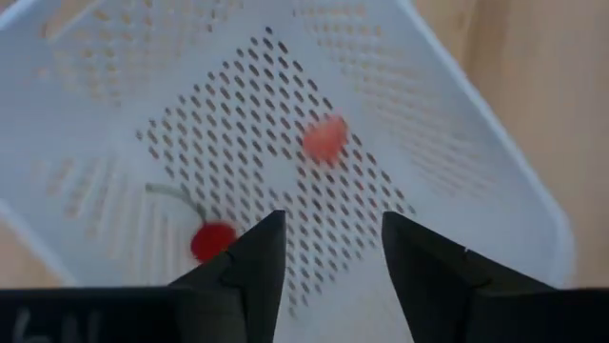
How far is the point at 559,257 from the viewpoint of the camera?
204 millimetres

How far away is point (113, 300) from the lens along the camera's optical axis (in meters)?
0.035

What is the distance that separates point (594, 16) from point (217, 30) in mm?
239

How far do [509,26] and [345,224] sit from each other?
0.535 feet

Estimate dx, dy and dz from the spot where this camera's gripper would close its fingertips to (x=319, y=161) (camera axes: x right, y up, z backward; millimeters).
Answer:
(-3, 27, -75)

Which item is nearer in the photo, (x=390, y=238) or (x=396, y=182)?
(x=390, y=238)

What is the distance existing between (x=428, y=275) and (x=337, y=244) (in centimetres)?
11.6

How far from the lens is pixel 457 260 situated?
0.069 m

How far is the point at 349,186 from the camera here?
0.188 metres

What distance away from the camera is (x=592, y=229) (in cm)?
20.5

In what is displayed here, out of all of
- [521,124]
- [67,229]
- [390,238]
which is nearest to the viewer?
[390,238]

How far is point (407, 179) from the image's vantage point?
0.191m

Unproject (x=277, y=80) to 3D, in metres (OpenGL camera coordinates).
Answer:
(-0.017, 0.055, -0.180)

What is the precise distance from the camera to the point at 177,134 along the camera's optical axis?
0.580ft

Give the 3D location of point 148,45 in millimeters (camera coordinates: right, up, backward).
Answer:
(-88, 72, -170)

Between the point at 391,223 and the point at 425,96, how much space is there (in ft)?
0.389

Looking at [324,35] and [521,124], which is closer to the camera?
[324,35]

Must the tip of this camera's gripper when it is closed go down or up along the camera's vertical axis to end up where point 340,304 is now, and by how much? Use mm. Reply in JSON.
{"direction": "down", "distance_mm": 62}

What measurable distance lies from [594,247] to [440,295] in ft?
0.700

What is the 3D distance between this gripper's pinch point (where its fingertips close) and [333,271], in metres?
0.091

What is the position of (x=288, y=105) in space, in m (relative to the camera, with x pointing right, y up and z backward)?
(-0.011, 0.041, -0.182)

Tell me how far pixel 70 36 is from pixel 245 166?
11.4 cm

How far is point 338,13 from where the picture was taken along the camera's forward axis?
0.183 meters

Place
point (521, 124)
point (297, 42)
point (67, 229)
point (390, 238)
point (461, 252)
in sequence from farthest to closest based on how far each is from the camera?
1. point (521, 124)
2. point (297, 42)
3. point (67, 229)
4. point (390, 238)
5. point (461, 252)

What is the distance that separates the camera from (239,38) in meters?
0.176

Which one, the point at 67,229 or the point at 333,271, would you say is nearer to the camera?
the point at 67,229

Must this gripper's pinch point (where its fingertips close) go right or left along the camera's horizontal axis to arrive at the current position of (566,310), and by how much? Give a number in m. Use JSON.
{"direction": "right", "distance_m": 0.024}
